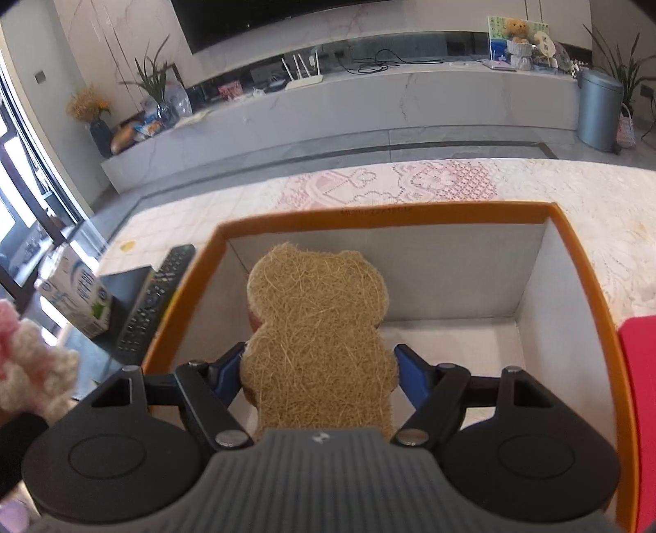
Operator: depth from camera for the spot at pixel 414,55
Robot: Approx. 1.27m.
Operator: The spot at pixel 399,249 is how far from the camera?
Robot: Approx. 0.18m.
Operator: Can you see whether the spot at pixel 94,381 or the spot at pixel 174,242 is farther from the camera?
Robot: The spot at pixel 174,242.
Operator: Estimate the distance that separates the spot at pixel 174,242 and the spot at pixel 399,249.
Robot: Approx. 0.35m.
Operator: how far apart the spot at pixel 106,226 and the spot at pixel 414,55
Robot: Approx. 2.07m.
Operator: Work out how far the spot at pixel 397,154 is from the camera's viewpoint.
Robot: Approx. 1.22m.
